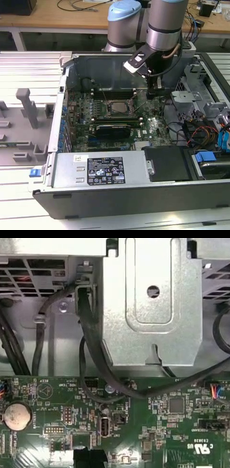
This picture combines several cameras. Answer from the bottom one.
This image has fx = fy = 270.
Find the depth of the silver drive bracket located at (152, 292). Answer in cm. About 13.7 centimeters
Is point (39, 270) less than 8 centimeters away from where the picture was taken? No
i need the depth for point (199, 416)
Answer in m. About 0.226 meters
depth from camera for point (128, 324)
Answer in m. About 0.134 meters
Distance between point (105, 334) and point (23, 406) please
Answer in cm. About 10.4 centimeters
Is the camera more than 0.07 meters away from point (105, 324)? Yes
